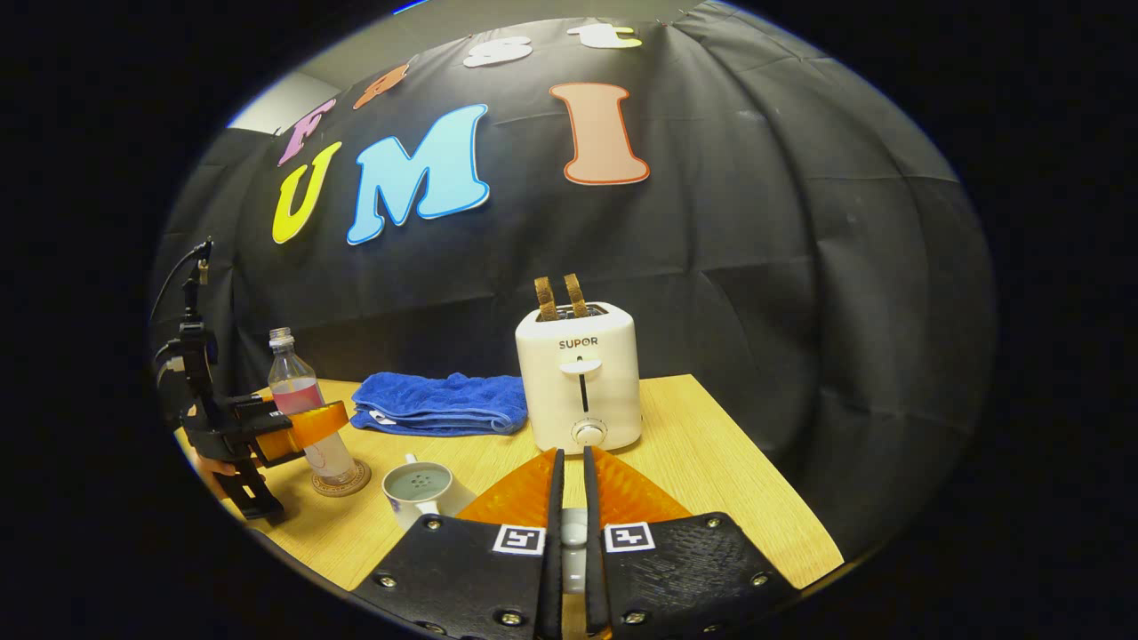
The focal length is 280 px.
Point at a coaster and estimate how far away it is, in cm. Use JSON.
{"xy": [365, 469], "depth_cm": 22.8}
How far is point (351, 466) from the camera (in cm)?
21.3
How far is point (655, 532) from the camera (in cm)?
5.8
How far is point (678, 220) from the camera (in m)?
0.458
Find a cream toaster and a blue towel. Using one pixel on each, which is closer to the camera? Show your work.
Cream toaster: at (579, 363), depth ~ 25.9 cm
Blue towel: at (409, 405), depth ~ 37.9 cm
Depths: 25.9 < 37.9
Closer: cream toaster
